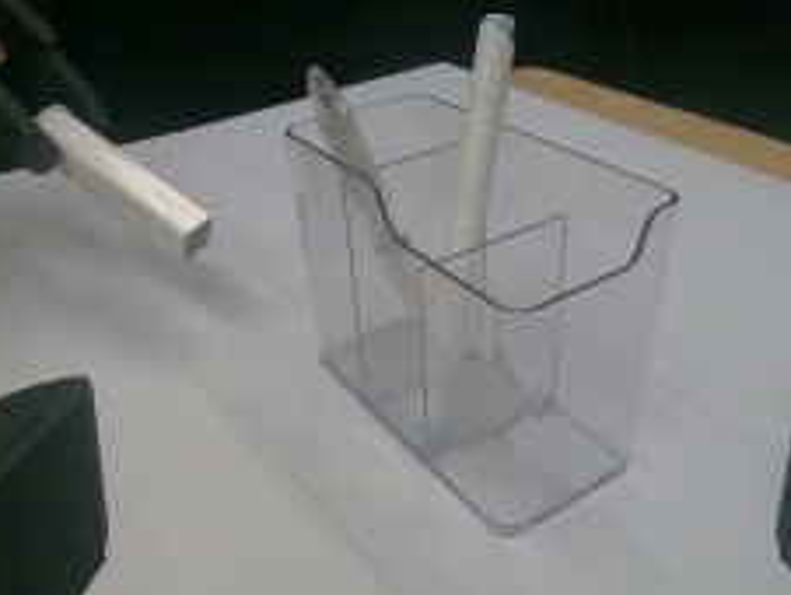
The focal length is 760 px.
Grasp planning: width of the white tube at x=120, y=183 in centimeters?
Answer:
Approx. 2.5 cm
How long is the white tube at x=120, y=183 physically in centimeters?
Answer:
Approx. 8.9 cm
Find the depth of the white tube at x=120, y=183. [centimeters]
Answer:
Approx. 33.4 cm
